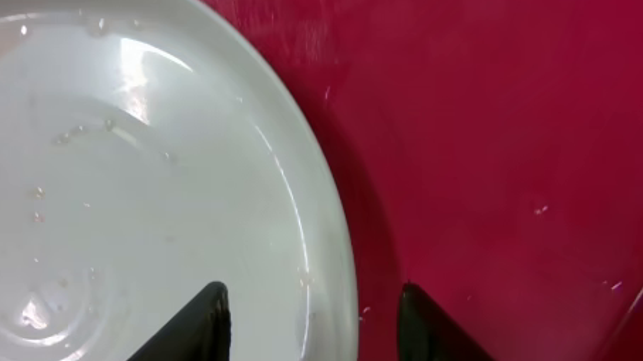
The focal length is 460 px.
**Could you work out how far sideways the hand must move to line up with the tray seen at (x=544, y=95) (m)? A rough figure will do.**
Close to 0.06 meters to the right.

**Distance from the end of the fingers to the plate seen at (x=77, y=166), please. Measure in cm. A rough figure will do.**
Around 8 centimeters, I'd say.

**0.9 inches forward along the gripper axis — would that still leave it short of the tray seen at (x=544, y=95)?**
Yes.

